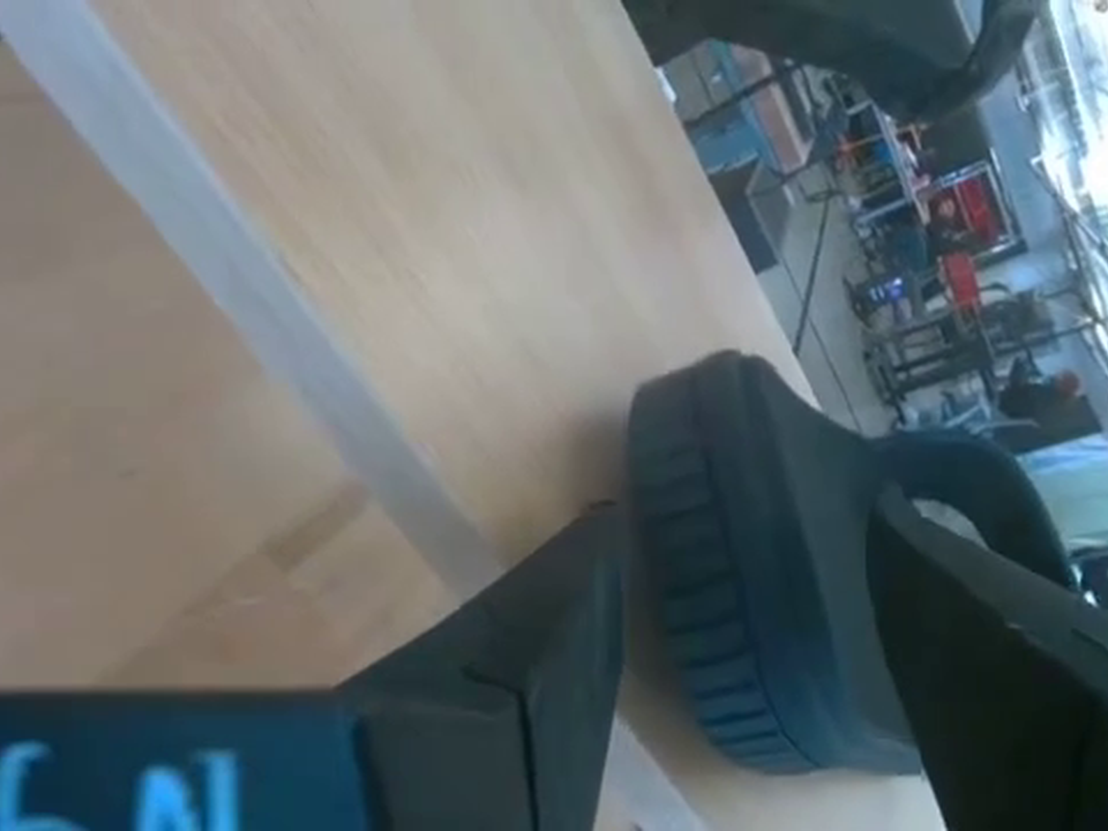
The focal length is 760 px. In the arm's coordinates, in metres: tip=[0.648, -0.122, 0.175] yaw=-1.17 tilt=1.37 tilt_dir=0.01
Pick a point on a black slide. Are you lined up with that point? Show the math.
Black slide: at (790, 578)
Where the gripper would land if lowered straight down: (38, 743)
Offset right in the picture ≈ 0.019 m
Offset up in the picture ≈ 0.003 m
Picture right, in the arm's axes = (cos(yaw), sin(yaw)) = (cos(-1.17), sin(-1.17)) = (0.390, -0.921)
Picture up, in the arm's axes = (-sin(yaw), cos(yaw)) = (0.921, 0.390)
Move = offset right × picture right + offset up × picture up = 0.019 × (0.390, -0.921) + 0.003 × (0.921, 0.390) = (0.010, -0.016) m
New position = tip + move = (0.648, -0.122) + (0.010, -0.016) = (0.658, -0.138) m
Length of the move = √(0.010² + (-0.016)²) = 0.019 m
Lined up (within 0.02 m)? 0.019 < 0.02, so yes
